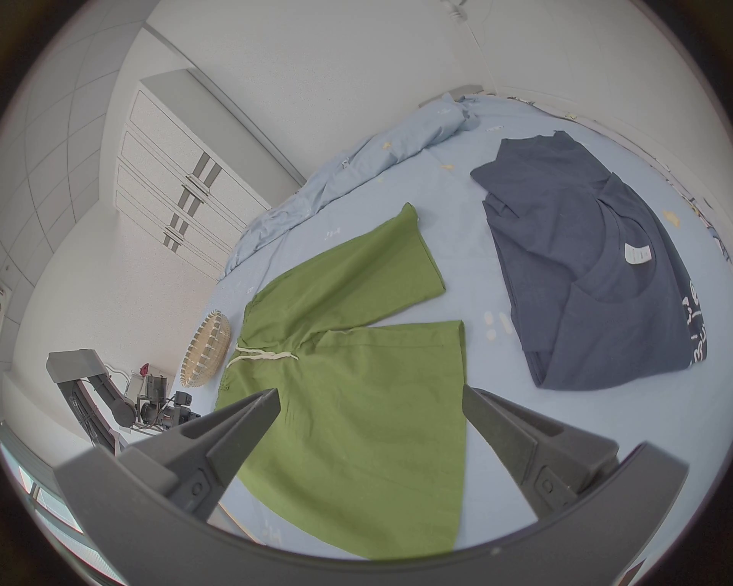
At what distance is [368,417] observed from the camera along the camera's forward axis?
0.649ft

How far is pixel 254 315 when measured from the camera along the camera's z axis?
42.9 cm

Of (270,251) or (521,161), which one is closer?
(521,161)

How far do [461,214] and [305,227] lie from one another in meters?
0.55

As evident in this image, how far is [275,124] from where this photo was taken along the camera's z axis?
3.916 feet

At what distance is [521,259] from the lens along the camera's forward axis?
194 millimetres

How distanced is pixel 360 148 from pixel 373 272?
63.1cm

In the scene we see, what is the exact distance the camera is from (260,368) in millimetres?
334

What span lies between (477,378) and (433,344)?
5.6cm

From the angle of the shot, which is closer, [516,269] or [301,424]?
[516,269]

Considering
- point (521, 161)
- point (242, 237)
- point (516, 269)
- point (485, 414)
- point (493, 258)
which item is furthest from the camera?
point (242, 237)

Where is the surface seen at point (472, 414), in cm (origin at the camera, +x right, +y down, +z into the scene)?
(5.0, 5.7, 7.7)

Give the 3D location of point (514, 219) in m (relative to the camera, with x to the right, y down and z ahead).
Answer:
(0.203, -0.102, 0.221)

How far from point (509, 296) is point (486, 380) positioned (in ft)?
0.31

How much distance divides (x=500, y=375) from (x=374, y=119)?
5.556 feet

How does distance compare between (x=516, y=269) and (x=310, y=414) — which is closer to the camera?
(x=516, y=269)

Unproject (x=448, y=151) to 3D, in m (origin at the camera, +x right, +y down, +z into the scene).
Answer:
(0.222, -0.383, 0.437)

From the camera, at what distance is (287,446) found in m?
0.22

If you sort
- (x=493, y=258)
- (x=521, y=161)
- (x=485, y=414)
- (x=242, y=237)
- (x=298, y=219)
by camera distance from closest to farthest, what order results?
(x=485, y=414) → (x=493, y=258) → (x=521, y=161) → (x=298, y=219) → (x=242, y=237)

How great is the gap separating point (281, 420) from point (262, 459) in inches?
2.79

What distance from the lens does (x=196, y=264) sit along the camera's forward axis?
186.2 cm

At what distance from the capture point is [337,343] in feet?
0.85

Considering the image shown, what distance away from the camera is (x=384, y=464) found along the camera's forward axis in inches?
6.30
